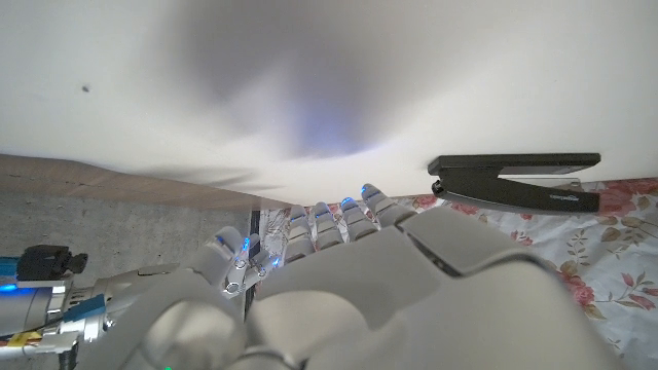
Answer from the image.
**Question:** Which of pixel column 546, row 224 and pixel column 595, row 290 is at the front, depth-wise?
**Answer:** pixel column 595, row 290

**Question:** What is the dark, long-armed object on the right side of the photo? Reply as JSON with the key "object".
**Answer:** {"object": "stapler"}

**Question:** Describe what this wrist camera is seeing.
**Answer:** A grey robotic hand with several jointed fingers reaches in from the bottom of the view, beside a plain white surface. A small dark office tool lies at the edge of that surface, with floral-patterned material beyond it. A rough grey surface and some mechanical parts with blue lights show on the left.

**Question:** pixel column 565, row 232 vs pixel column 82, row 237, which is further away
**Answer:** pixel column 82, row 237

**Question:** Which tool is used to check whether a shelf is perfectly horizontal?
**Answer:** A spirit level

**Question:** What's the depth of the stapler at column 481, row 188 in this frame, in centimetres? Digits only.
**Answer:** 24.0

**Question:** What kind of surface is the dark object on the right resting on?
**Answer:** A white surface

